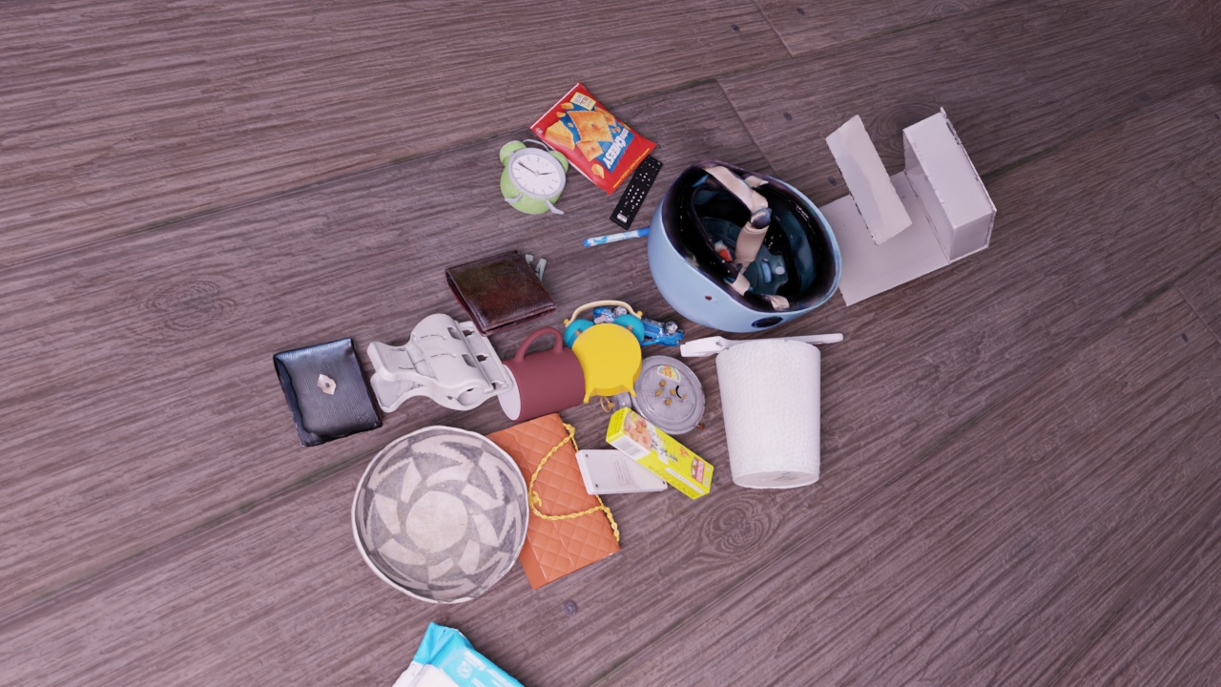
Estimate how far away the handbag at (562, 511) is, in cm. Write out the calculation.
Opposite edges: (514, 425), (578, 569)
Real size ≈ 17.7 cm
Size in pixels = √((578 − 514)² + (569 − 425)²) = 158 px
Focal length ≈ 880 px
Depth = focal length × real size ÷ size in pixels = 880 × 17.7 ÷ 158 = 98.6 cm
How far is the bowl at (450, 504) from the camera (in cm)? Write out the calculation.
Opposite edges: (350, 514), (529, 514)
Real size ≈ 18.5 cm
Size in pixels = 529 − 350 = 179 px
Depth = focal length × real size ÷ size in pixels = 880 × 18.5 ÷ 179 = 90.9 cm
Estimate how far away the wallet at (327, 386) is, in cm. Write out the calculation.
Opposite edges: (312, 345), (342, 437)
Real size ≈ 10.5 cm
Size in pixels = √((342 − 312)² + (437 − 345)²) = 97 px
Depth = focal length × real size ÷ size in pixels = 880 × 10.5 ÷ 97 = 95.3 cm
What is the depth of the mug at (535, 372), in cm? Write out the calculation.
Opposite edges: (542, 327), (542, 416)
Real size ≈ 10.3 cm
Size in pixels = 416 − 327 = 89 px
Depth = focal length × real size ÷ size in pixels = 880 × 10.3 ÷ 89 = 101.8 cm
